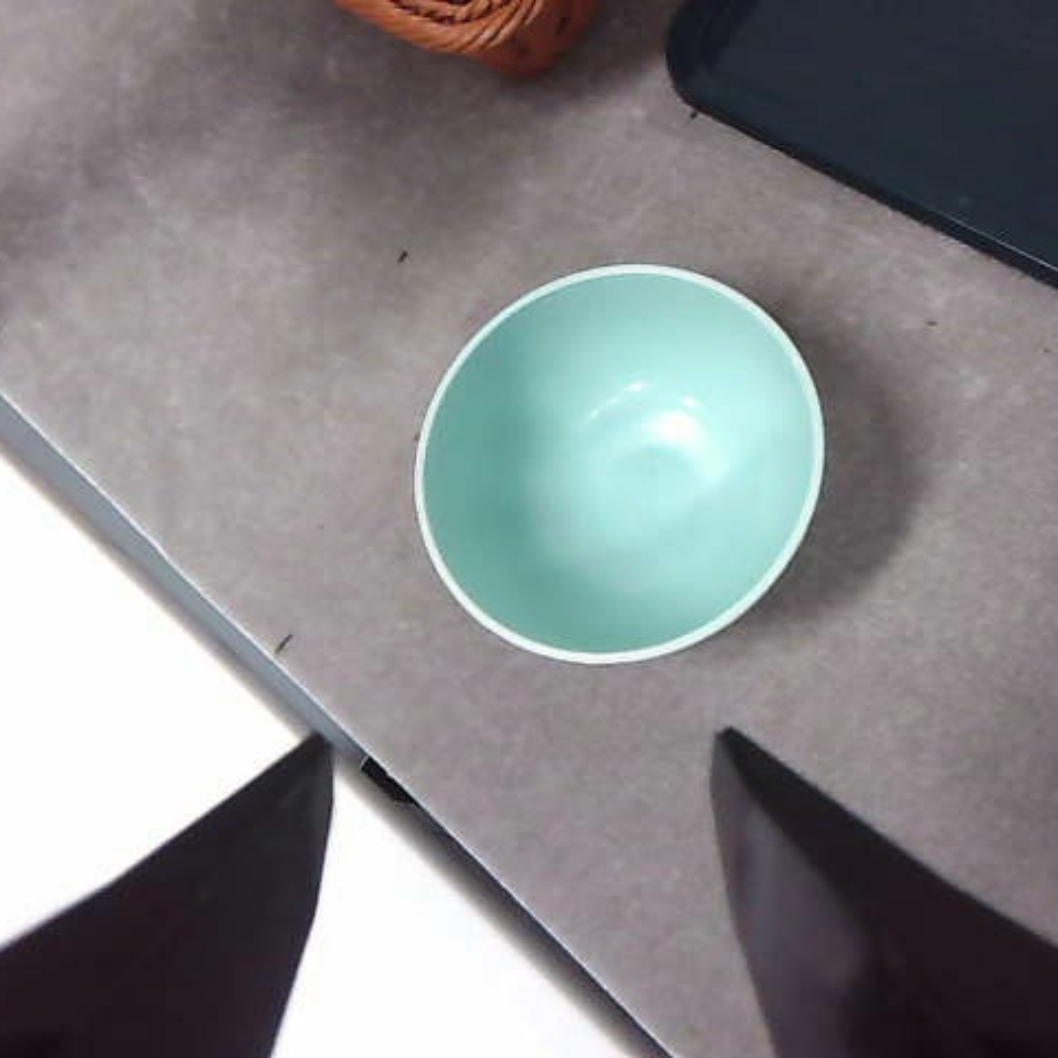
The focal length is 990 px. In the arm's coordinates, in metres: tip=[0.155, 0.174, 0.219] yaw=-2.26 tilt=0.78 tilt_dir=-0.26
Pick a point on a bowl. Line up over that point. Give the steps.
Bowl: pixel (620, 446)
Where the gripper would land: (768, 822)
Gap right in the image ~ -0.040 m
Gap up in the image ~ 0.124 m
Image right, in the arm's axes = (cos(yaw), sin(yaw)) = (cos(-2.26), sin(-2.26)) = (-0.636, -0.772)
Image up, in the arm's axes = (-sin(yaw), cos(yaw)) = (0.772, -0.636)
Move = gap right * image right + gap up * image up = -0.040 * (-0.636, -0.772) + 0.124 * (0.772, -0.636) = (0.121, -0.048) m
Goal = tip + move = (0.155, 0.174) + (0.121, -0.048) = (0.276, 0.126) m
Distance to move = sqrt(0.121**2 + (-0.048)**2) = 0.130 m
Already lined up (within 0.02 m)? 0.130 >= 0.02, so no
